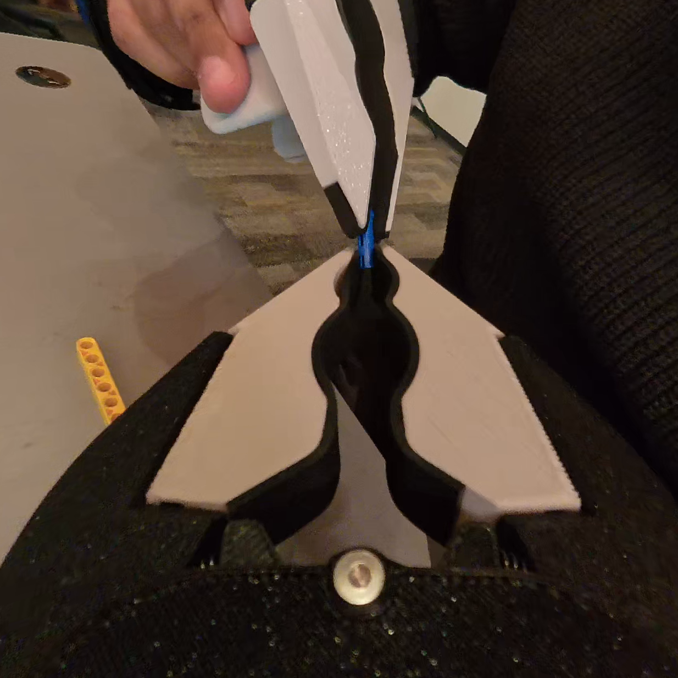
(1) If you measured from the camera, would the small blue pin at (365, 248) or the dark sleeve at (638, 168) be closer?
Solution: The small blue pin.
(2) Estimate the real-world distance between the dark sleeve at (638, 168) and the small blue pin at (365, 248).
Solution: 137mm.
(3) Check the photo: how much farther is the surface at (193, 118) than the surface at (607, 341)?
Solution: 1665mm.
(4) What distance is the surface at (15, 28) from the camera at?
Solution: 1616mm.
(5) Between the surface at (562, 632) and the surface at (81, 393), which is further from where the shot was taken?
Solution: The surface at (81, 393).
